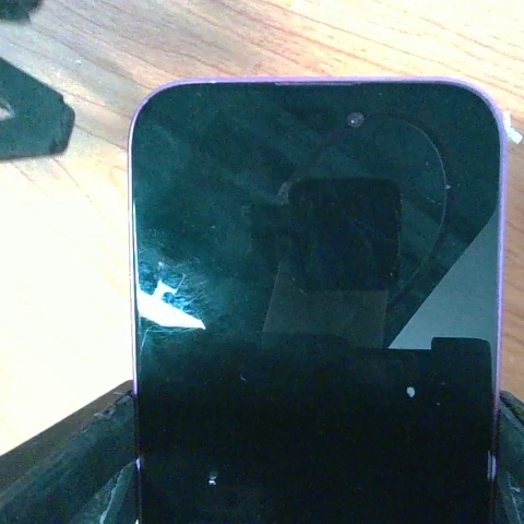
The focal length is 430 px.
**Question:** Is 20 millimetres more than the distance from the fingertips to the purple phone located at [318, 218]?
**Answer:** no

